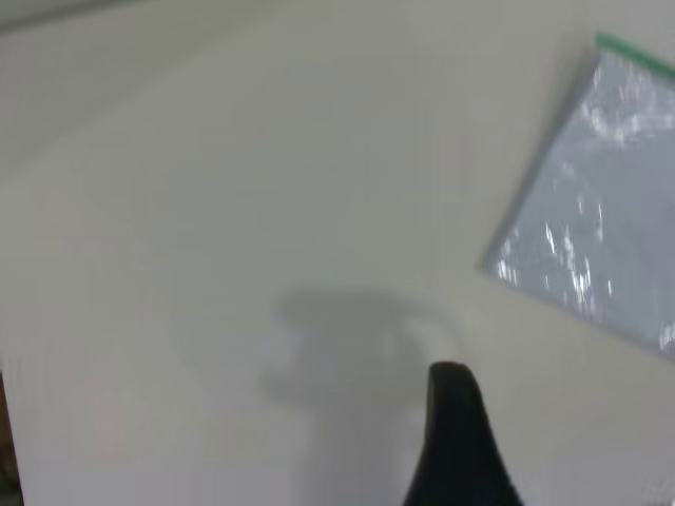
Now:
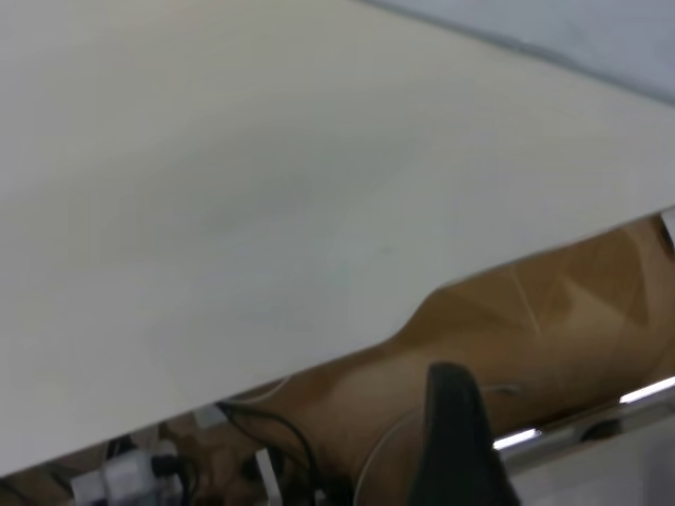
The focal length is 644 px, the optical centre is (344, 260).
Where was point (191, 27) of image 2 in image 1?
[351, 291]
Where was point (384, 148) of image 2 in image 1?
[504, 415]
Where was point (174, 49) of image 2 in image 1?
[337, 309]
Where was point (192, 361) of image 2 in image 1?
out of view
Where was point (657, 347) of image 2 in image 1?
out of view
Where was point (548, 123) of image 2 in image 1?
[648, 410]
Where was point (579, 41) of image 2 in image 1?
out of view
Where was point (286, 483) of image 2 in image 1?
out of view
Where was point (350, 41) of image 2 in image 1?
[483, 316]
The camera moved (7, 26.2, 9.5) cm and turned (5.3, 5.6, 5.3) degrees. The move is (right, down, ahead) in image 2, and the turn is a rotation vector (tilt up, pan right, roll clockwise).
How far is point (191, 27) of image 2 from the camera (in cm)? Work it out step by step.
Match in image 1: (351, 291)
Lens distortion: small
With the camera's turn undone = (351, 291) rotated by (-5.3, -5.6, -5.3) degrees = (293, 353)
Parallax in y = 353 - 27 = 326 px
Pixels from centre = 353 - 260 = 93 px
Depth = (focal length · move down - pixels from centre · move ahead) / parallax = (644 · 26.2 - 93 · 9.5) / 326 = (16872.8 - 883.5) / 326 = 15989.3 / 326 = 49.0 cm
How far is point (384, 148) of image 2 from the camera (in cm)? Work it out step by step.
Match in image 1: (504, 415)
Lens distortion: small
With the camera's turn undone = (504, 415) rotated by (-5.3, -5.6, -5.3) degrees = (458, 463)
Parallax in y = 463 - 148 = 315 px
Pixels from centre = 463 - 260 = 203 px
Depth = (focal length · move down - pixels from centre · move ahead) / parallax = (644 · 26.2 - 203 · 9.5) / 315 = (16872.8 - 1928.5) / 315 = 14944.3 / 315 = 47.4 cm
